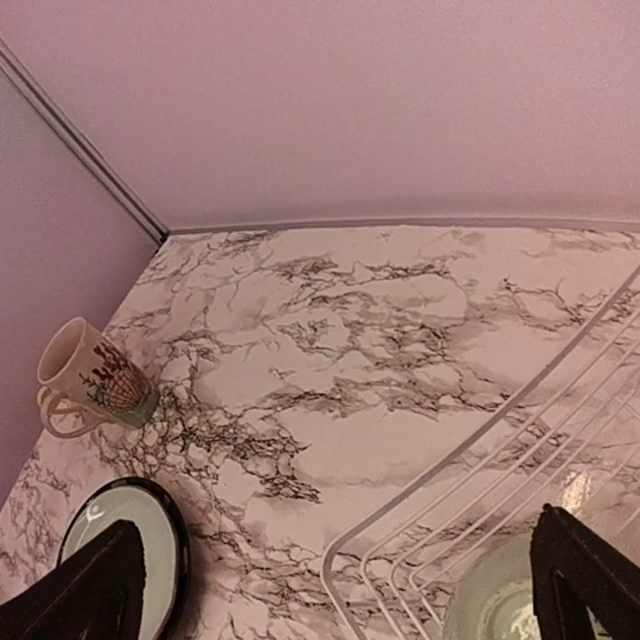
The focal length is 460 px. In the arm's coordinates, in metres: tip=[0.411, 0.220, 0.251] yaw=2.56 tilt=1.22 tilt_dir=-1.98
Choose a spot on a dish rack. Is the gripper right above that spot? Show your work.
Dish rack: at (636, 432)
Going straight down, the gripper lands at: (471, 601)
Error right in the picture ≈ 0.131 m
Error up in the picture ≈ 0.096 m
Picture right, in the arm's axes = (cos(yaw), sin(yaw)) = (cos(2.56), sin(2.56)) = (-0.836, 0.549)
Picture up, in the arm's axes = (-sin(yaw), cos(yaw)) = (-0.549, -0.836)
Move = error right × picture right + error up × picture up = 0.131 × (-0.836, 0.549) + 0.096 × (-0.549, -0.836) = (-0.162, -0.008) m
Target = tip + move = (0.411, 0.220) + (-0.162, -0.008) = (0.249, 0.212) m
Length of the move = √((-0.162)² + (-0.008)²) = 0.162 m
Lined up (within 0.02 m)? 0.162 ≥ 0.02, so no
